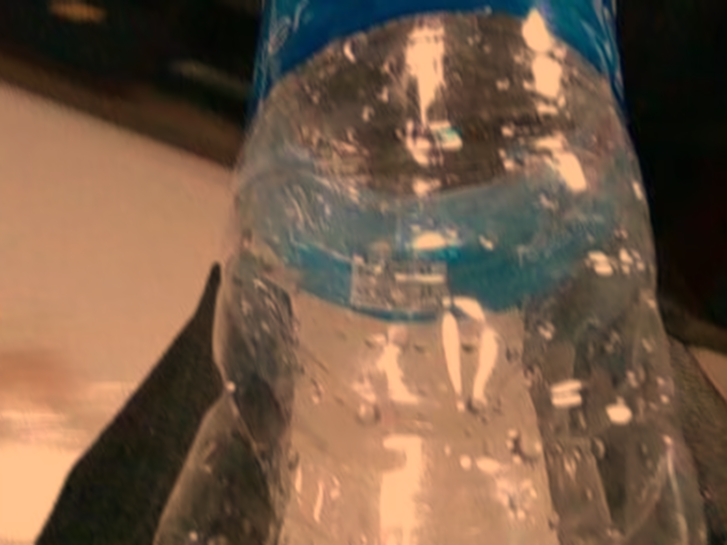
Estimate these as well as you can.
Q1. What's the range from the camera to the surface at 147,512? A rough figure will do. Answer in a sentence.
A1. The surface at 147,512 appears at a camera distance of 6 cm.

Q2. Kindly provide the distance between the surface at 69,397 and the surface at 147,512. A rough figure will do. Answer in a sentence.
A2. A string stretched from the surface at 69,397 to the surface at 147,512 would measure 26 cm.

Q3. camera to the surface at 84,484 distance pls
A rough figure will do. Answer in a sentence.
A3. By my estimate, the surface at 84,484 is 7 cm from the camera.

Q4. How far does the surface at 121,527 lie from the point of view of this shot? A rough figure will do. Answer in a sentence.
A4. The camera sees the surface at 121,527 at a depth of 6 cm.

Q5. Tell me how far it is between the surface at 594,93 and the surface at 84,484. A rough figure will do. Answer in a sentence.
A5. The segment joining the surface at 594,93 and the surface at 84,484 has a length of 6 cm.

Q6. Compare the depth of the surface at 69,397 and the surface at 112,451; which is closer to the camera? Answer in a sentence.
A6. Between the surface at 69,397 and the surface at 112,451, the one more in the foreground is the surface at 112,451.

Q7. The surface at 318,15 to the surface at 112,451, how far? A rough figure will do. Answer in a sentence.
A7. The segment joining the surface at 318,15 and the surface at 112,451 has a length of 5 cm.

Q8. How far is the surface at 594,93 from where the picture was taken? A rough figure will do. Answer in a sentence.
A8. The surface at 594,93 is at a depth of 8 cm.

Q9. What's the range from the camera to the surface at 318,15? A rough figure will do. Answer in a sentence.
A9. In camera coordinates, the surface at 318,15 has a depth of 8 cm.

